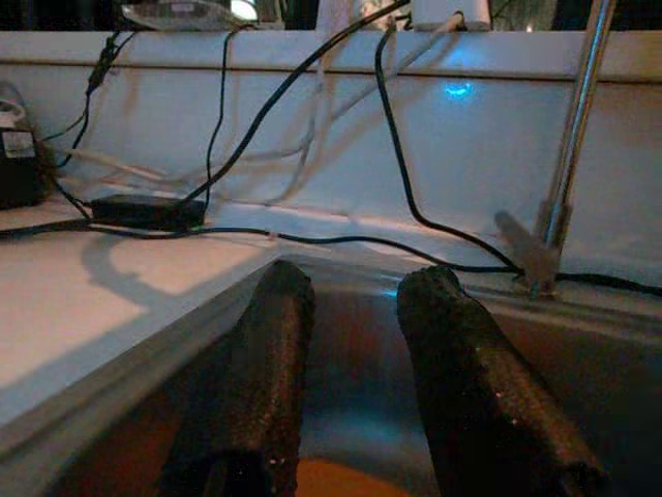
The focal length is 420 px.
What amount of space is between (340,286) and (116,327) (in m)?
0.195

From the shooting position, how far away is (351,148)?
18.60 inches

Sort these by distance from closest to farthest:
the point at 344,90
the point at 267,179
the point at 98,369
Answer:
the point at 98,369, the point at 344,90, the point at 267,179

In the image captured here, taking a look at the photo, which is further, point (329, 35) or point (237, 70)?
point (237, 70)

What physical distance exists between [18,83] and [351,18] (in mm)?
515

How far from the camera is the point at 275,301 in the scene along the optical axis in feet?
0.262

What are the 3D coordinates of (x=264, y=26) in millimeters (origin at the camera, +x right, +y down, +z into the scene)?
(-73, -253, 478)

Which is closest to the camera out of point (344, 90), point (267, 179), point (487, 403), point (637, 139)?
point (487, 403)

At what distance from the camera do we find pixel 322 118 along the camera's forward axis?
472 mm

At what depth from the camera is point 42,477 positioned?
0.570 ft

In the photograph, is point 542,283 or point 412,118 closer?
point 542,283

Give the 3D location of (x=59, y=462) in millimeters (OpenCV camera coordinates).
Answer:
(-118, 96, 182)

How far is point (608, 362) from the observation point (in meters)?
0.340

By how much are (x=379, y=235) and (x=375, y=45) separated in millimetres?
201

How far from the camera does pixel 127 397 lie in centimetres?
22.6

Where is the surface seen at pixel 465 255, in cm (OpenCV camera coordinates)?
(14.8, 1.1, 44.2)

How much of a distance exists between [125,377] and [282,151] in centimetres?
32.7

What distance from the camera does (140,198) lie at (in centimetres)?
54.3

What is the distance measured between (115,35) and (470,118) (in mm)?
435

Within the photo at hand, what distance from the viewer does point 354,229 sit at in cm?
49.0

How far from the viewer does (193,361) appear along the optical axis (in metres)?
0.275

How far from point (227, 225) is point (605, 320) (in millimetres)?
419

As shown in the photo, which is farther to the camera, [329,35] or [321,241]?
[321,241]
